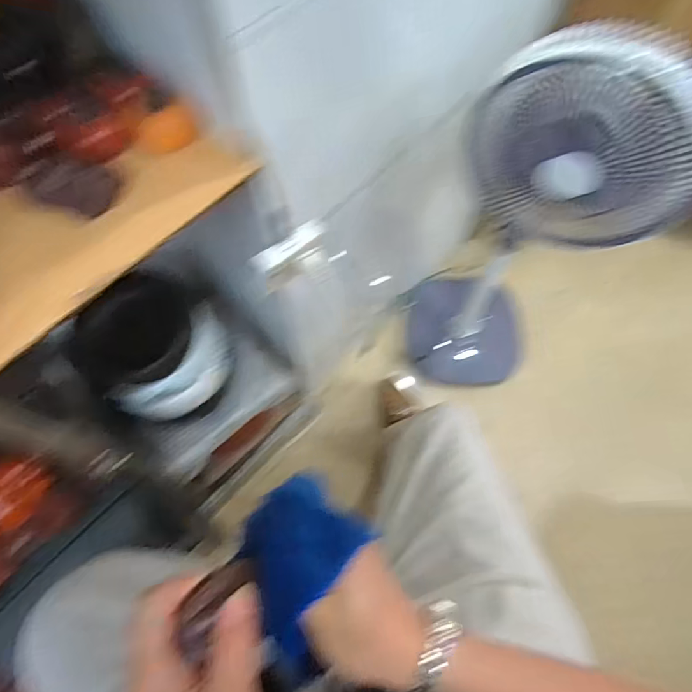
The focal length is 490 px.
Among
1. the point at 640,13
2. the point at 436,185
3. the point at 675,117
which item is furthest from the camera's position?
the point at 436,185

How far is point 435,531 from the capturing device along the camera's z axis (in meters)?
0.537

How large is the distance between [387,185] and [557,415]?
99.1 cm

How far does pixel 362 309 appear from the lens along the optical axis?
1200 millimetres

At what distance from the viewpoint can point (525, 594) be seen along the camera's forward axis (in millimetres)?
469

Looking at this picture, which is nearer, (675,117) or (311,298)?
(675,117)

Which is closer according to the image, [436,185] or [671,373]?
[436,185]

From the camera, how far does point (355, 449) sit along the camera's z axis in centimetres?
121.2

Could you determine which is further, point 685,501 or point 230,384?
point 685,501

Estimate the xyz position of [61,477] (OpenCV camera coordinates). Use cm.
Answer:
(-39.5, 18.3, 69.2)

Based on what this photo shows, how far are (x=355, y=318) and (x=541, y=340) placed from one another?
0.698m

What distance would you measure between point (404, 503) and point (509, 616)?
0.599ft

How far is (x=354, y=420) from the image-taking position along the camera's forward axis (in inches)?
47.92

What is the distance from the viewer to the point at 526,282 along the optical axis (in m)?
1.529

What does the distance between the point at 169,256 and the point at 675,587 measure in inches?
67.23

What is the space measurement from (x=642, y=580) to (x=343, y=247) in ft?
4.686

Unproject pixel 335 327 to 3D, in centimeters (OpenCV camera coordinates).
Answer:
(-2.4, -4.4, 118.9)

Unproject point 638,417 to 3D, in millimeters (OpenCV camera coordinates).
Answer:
(907, 222, 1473)

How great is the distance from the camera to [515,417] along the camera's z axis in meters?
1.676

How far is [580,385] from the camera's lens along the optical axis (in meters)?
1.545

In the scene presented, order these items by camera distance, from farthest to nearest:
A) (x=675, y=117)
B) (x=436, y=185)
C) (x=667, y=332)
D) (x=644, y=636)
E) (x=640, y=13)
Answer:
(x=644, y=636)
(x=667, y=332)
(x=436, y=185)
(x=640, y=13)
(x=675, y=117)

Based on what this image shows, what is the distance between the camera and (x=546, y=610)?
0.468m

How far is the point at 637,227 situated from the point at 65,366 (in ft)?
2.919
